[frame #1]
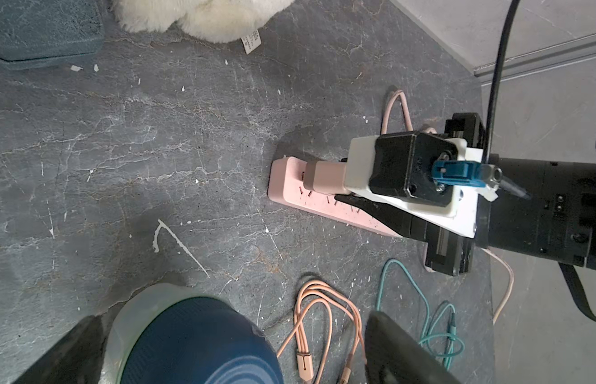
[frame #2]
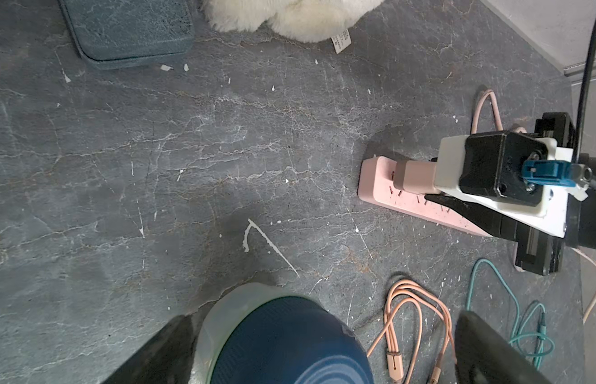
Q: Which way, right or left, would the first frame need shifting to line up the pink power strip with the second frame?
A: Right.
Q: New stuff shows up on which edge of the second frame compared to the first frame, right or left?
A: Left.
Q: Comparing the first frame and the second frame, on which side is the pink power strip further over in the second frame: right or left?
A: Right.
